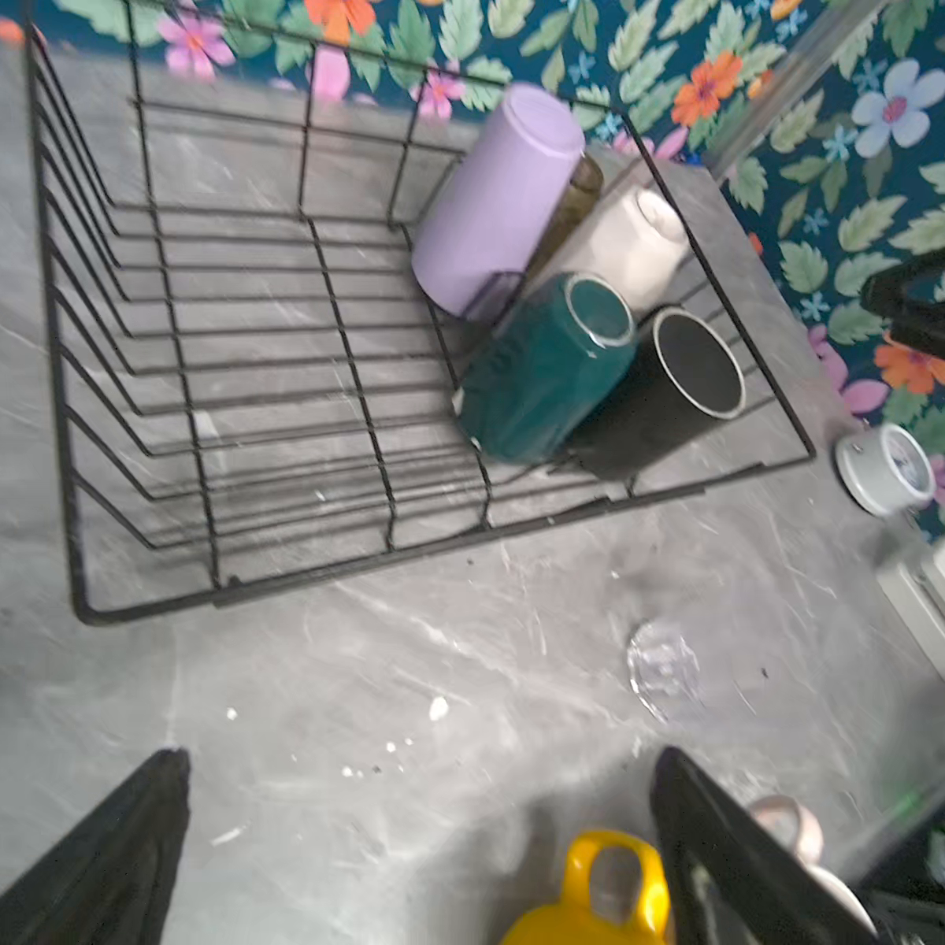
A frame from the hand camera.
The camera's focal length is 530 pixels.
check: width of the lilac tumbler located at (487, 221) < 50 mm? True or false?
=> False.
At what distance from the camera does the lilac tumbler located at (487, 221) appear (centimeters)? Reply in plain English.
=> From the lens, the lilac tumbler located at (487, 221) is about 36 cm away.
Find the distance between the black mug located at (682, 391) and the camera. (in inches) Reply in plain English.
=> Along the camera's viewing axis, the black mug located at (682, 391) is 13 in out.
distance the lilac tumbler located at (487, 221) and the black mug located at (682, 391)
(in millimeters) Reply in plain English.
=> The estimated distance from the black mug located at (682, 391) to the lilac tumbler located at (487, 221) is 165 mm.
